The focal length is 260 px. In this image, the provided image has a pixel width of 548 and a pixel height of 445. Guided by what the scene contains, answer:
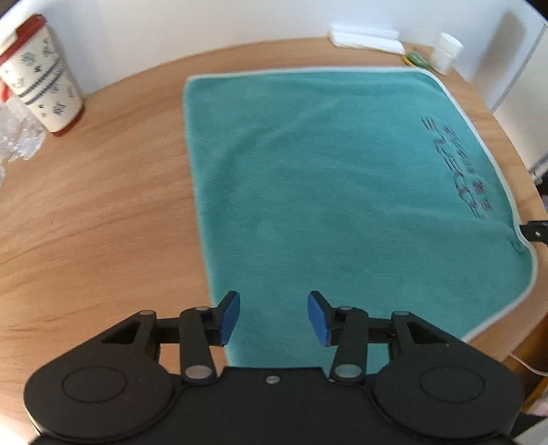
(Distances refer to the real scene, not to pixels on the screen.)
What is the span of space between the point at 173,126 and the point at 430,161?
0.284 m

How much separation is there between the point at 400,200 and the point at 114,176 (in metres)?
0.280

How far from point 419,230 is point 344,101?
0.169 meters

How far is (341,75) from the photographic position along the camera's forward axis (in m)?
0.293

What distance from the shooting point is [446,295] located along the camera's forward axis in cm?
19.6

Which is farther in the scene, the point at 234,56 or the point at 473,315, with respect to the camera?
the point at 234,56

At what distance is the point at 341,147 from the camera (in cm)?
24.4

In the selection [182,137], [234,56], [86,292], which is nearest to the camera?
[86,292]

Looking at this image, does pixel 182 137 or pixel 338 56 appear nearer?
pixel 182 137

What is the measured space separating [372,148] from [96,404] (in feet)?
0.916

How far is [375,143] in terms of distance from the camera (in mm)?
248

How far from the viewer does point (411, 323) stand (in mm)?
84

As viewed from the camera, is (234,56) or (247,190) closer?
(247,190)

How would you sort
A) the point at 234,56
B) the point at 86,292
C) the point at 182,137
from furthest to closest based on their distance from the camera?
the point at 234,56, the point at 182,137, the point at 86,292

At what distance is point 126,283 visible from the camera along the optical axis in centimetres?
19.1

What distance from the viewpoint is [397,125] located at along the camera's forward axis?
0.261 m

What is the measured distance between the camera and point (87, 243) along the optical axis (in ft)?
0.657

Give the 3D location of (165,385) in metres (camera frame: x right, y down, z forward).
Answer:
(-0.026, 0.037, 0.051)

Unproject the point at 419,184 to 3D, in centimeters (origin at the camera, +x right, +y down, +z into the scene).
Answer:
(14.8, -4.7, 23.2)

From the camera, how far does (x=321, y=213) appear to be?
21.8cm

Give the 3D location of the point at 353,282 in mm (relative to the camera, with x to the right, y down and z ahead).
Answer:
(64, 41, 199)

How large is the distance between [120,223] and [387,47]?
455 millimetres

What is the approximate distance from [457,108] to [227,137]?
0.335 meters
